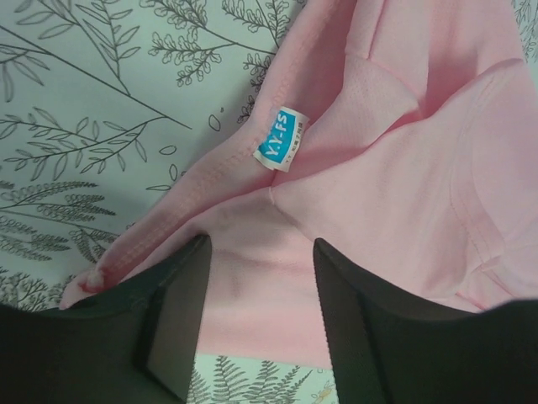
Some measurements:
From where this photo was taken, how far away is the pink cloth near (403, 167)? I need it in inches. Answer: about 6.1 inches
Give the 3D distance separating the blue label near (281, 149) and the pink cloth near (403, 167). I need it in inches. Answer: about 2.5 inches
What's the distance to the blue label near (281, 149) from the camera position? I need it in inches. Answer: about 5.2 inches
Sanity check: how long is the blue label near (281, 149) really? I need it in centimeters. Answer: about 2.5 centimeters
